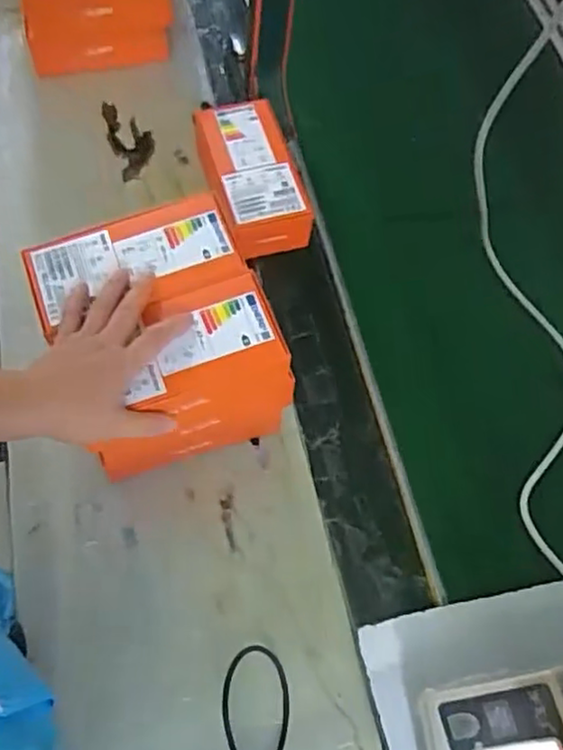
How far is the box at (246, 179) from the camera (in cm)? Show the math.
Edge pixels: (223, 106), (283, 253)
Actual size ≈ 19.0 cm
Apparent size = √((283 - 223)² + (253 - 106)²) = 159 px
Focal length ≈ 650 px
Distance from the camera = focal length × actual size / apparent size = 650 × 19.0 / 159 = 77.7 cm
